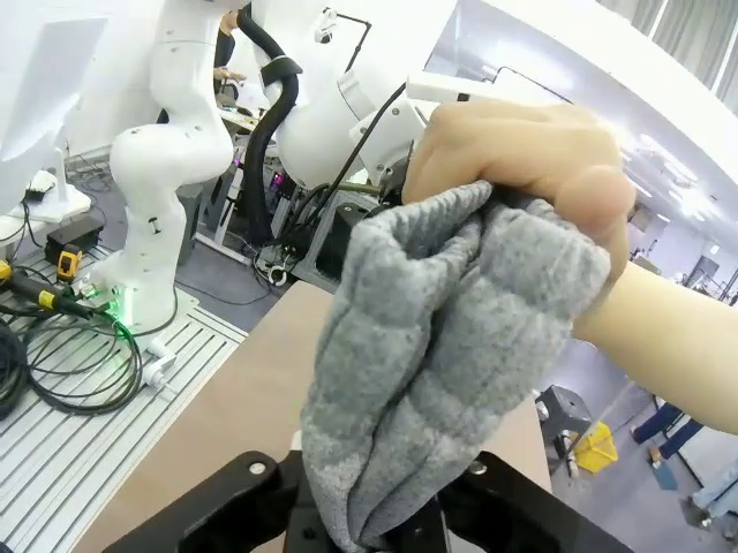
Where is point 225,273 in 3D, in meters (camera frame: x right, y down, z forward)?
(-0.854, -0.077, 2.388)

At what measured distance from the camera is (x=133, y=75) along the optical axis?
2.63 meters

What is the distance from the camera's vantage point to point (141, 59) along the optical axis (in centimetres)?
260.7

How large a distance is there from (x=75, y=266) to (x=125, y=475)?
465 millimetres

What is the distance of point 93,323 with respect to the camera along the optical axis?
66.9cm

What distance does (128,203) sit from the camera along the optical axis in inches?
23.46

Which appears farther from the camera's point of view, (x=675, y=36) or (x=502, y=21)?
(x=502, y=21)

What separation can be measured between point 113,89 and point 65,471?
3105 mm

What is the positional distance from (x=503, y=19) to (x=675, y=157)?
2.75m

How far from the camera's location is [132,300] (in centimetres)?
69.2

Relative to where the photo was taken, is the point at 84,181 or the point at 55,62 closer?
the point at 55,62

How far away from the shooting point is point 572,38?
302.2cm

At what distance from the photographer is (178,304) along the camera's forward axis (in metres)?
0.85

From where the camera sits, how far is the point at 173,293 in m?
0.80

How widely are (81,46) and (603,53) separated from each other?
12.853 ft

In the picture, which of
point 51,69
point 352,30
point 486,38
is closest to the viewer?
point 51,69

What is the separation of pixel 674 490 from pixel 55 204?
389.4 cm

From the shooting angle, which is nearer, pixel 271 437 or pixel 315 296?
pixel 271 437

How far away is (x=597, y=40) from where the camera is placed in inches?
112.26

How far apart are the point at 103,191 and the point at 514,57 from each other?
185.74 inches

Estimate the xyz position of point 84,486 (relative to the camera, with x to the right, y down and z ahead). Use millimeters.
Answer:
(-391, 276, 432)

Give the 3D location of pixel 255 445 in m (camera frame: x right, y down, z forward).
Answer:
(-0.142, 0.198, 0.483)

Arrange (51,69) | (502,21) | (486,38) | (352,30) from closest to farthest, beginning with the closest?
(51,69) → (352,30) → (502,21) → (486,38)
